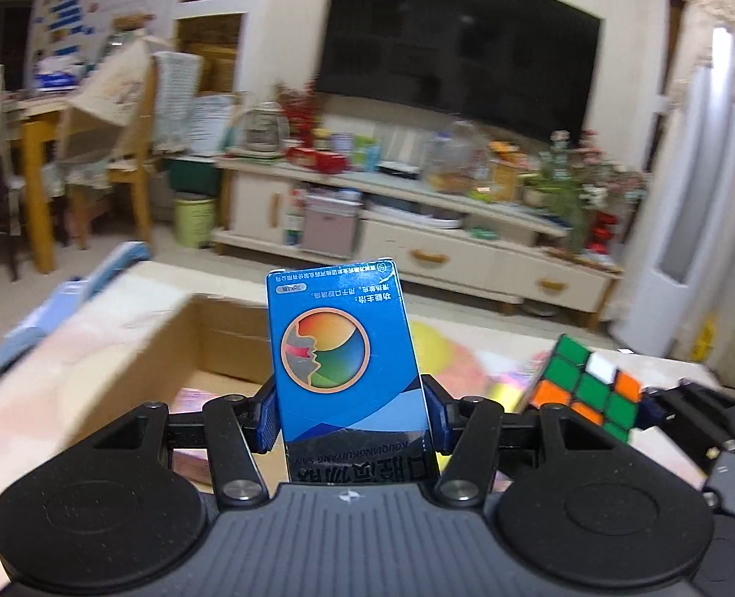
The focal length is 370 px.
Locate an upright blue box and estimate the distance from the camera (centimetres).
345,354, 12 cm
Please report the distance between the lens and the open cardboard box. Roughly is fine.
33 cm.
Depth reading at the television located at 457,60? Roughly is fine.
123 cm.
